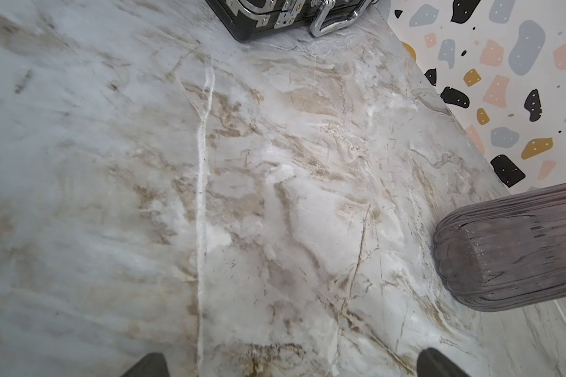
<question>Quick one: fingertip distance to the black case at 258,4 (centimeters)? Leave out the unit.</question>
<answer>23.3</answer>
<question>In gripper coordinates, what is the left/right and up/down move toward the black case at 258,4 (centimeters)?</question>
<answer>2.6 to the left / 13.4 up</answer>
